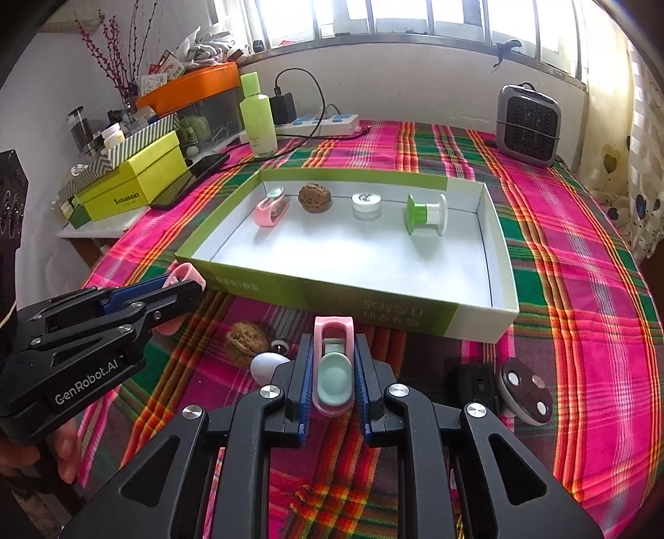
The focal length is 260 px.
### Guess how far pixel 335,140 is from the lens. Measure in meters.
Roughly 0.404 m.

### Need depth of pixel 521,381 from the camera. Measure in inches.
Roughly 4.0 in.

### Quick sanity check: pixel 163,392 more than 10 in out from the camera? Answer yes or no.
No.

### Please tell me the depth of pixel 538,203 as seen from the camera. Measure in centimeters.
Roughly 22.6 cm.

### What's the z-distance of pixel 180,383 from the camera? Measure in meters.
Roughly 0.146 m.

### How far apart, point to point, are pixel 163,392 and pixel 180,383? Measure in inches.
Roughly 0.7 in.

